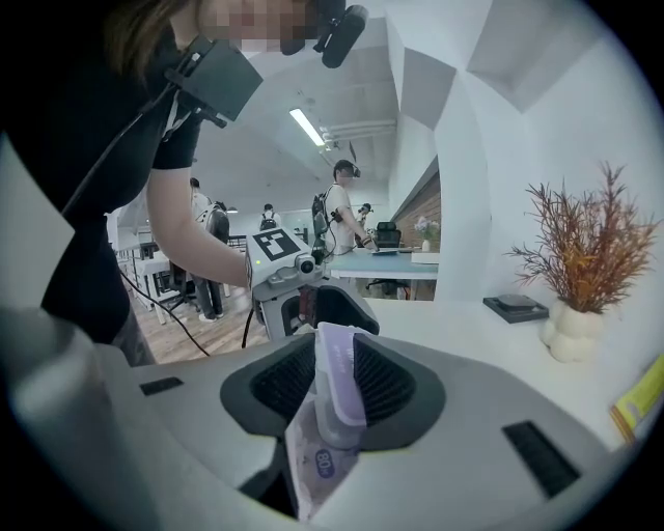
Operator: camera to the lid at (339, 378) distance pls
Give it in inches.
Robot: 4.0 in.
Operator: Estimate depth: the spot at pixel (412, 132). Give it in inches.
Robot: 48.3 in.
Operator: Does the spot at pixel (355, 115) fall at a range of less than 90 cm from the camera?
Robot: No.
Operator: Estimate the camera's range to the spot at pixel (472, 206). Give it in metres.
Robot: 0.380 m.
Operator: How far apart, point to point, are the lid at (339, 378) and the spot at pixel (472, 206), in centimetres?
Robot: 56.4 cm.
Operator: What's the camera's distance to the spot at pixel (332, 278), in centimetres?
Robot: 23.2 cm.
